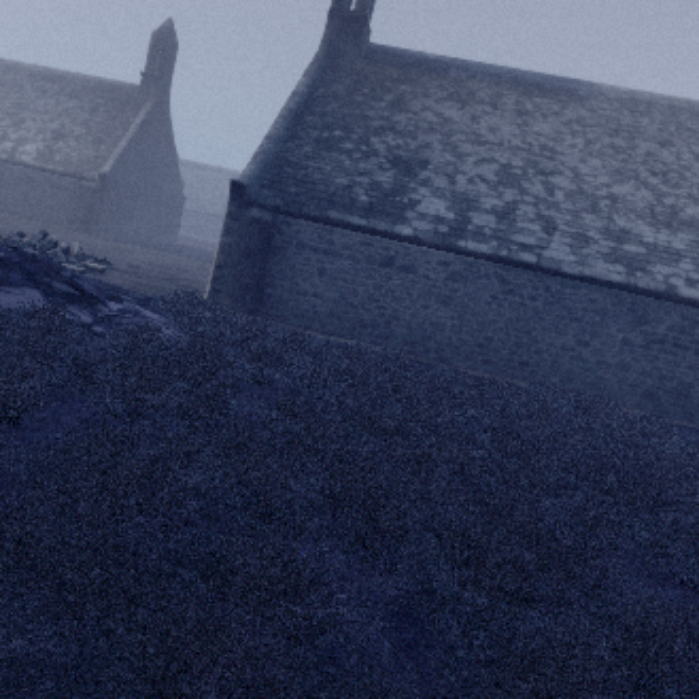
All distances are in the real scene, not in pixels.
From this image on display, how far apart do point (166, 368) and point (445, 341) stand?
11.1m

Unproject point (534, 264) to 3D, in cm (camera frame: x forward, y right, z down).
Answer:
(1712, 431, -211)

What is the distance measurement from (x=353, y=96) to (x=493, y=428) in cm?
1465

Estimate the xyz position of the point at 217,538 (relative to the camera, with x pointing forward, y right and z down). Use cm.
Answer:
(431, -86, 119)

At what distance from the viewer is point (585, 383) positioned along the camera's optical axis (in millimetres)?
17611

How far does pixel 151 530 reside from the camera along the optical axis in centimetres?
393

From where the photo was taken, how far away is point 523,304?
17.4 meters

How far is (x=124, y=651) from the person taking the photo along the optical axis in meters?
2.71

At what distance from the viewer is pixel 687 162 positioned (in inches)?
810

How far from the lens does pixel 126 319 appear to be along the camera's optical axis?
1150 cm

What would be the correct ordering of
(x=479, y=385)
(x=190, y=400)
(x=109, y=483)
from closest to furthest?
(x=109, y=483)
(x=190, y=400)
(x=479, y=385)

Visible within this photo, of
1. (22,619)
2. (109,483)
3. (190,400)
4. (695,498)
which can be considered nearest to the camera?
(22,619)

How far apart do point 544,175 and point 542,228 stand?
224cm

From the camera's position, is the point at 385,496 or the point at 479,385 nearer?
the point at 385,496

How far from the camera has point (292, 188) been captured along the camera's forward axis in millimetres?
17837

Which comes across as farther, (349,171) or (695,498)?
(349,171)

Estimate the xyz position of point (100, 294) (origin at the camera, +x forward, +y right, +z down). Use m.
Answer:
(12.77, -4.92, -1.11)

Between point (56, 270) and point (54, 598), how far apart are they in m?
10.7

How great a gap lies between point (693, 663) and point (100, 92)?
137 ft

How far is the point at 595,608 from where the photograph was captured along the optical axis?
4583 millimetres

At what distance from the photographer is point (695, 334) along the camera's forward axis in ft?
56.8

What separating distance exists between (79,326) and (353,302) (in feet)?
30.2

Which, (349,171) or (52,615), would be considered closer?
(52,615)
